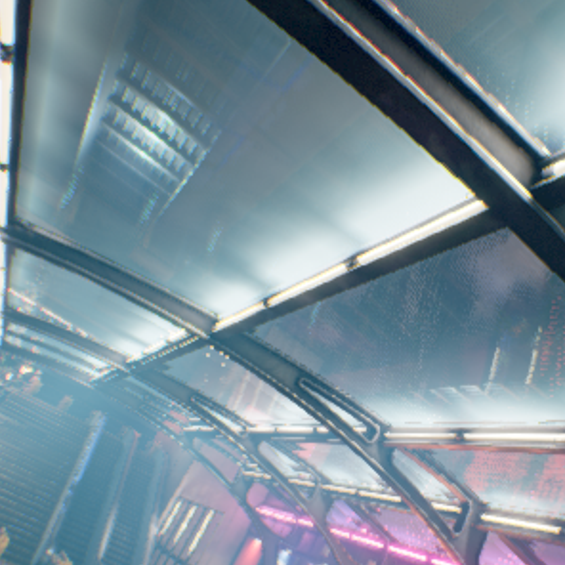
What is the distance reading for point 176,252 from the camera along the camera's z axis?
29.1 meters

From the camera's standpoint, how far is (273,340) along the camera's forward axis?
34136 millimetres

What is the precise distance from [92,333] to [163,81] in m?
28.6

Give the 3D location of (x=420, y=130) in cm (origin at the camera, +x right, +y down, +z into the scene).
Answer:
(85, -87, 377)

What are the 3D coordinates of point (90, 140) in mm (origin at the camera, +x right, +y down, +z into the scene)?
(-6634, -4833, 25885)

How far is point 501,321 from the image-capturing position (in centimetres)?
2172

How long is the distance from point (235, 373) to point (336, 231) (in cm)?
1379

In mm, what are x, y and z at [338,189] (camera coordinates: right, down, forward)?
(2066, -2953, 21593)

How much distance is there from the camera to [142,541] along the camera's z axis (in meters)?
28.4

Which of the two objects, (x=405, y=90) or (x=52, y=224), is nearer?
(x=405, y=90)

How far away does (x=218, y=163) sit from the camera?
20.8m

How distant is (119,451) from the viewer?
34286 millimetres

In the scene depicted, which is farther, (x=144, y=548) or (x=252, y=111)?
(x=144, y=548)

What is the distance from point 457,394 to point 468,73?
64.7 feet

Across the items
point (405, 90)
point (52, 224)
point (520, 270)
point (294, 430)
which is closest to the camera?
point (405, 90)

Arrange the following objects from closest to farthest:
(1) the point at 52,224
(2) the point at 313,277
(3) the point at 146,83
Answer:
(2) the point at 313,277, (3) the point at 146,83, (1) the point at 52,224

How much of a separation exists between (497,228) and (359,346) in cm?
2770

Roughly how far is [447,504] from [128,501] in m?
22.6

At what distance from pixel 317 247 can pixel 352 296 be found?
285 cm

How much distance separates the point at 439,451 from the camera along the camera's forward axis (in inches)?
1461

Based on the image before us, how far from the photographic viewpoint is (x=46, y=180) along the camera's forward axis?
97.4 ft

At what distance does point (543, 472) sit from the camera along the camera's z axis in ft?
157

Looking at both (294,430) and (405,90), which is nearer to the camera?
(405,90)
